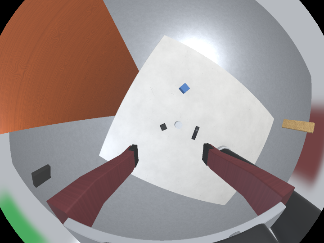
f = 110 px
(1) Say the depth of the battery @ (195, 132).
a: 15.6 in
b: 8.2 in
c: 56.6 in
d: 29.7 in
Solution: a
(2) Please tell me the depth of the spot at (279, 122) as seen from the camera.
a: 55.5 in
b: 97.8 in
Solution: a
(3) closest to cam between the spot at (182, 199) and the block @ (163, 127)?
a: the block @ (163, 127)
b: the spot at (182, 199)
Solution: a
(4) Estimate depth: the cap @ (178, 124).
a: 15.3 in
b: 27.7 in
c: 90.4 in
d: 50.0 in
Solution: a
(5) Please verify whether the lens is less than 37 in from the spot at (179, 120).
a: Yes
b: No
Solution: a
